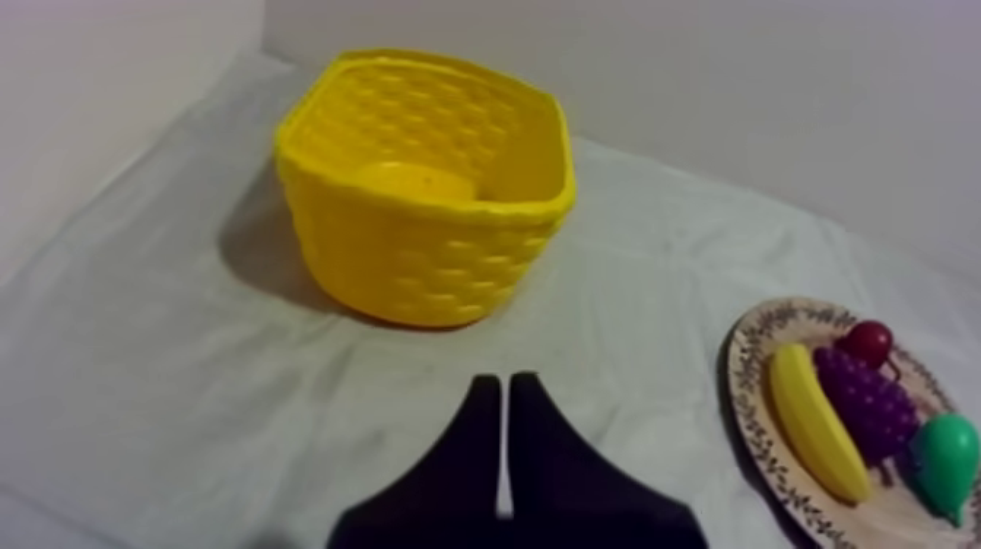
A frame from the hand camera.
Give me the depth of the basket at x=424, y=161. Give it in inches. About 20.6 inches from the camera.
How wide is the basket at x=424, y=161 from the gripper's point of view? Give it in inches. Close to 7.0 inches.
